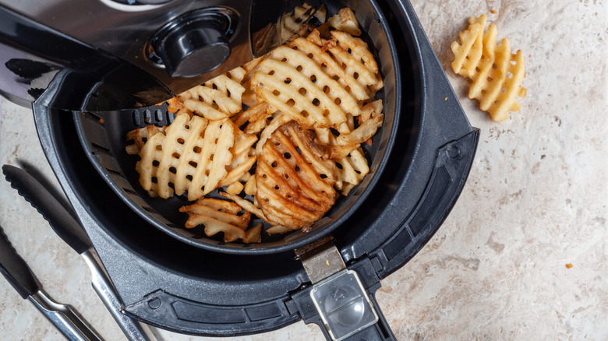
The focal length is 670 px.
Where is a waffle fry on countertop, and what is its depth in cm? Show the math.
Position in the image: (489, 68)
Edge pixels: (468, 19), (508, 117)
Span in the image = √((508 − 468)² + (117 − 19)²) = 106 px
Actual span ≈ 6.3 cm
Depth = focal length × actual span ÷ span in the image = 670 × 6.3 ÷ 106 = 39.8 cm
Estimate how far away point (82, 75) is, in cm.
27.7
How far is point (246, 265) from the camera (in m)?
0.363
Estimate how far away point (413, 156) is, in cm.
33.2
